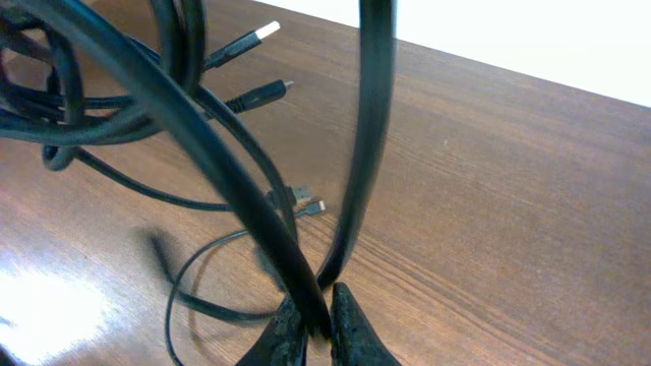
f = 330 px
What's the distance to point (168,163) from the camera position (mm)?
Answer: 530 mm
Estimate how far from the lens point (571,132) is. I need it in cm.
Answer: 48.0 cm
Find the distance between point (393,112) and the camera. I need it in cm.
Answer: 53.5 cm
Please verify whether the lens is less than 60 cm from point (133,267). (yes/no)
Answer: Yes
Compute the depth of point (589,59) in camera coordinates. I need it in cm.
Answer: 48.2 cm
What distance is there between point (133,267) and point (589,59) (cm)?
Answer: 71.4 cm
